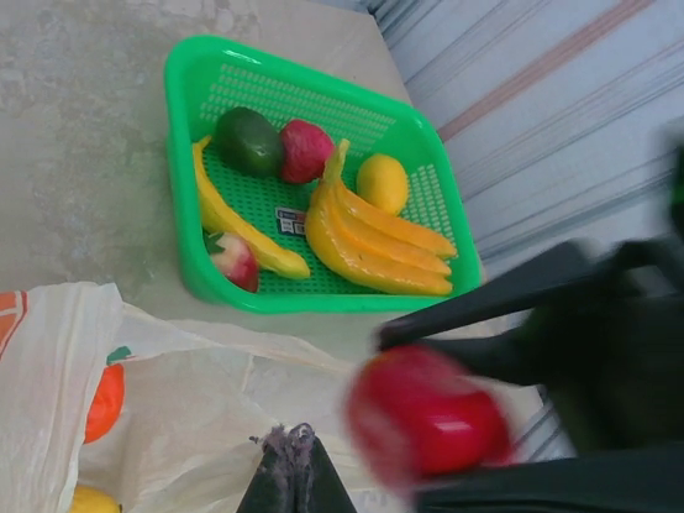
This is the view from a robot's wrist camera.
Prompt: If the lemon and the single banana were accidentally swapped, on which side of the single banana would the lemon then be, left or right?
Response: Left.

Prompt: From which side of the photo should a sideways-moving cover start so that the single banana stays visible longer than the lemon, right or left?
Response: Right.

Prompt: To tow the bright green basket at (x=183, y=186) closer to the centre of the photo, which side of it should the rope be tied to, left or right?
Response: Right.

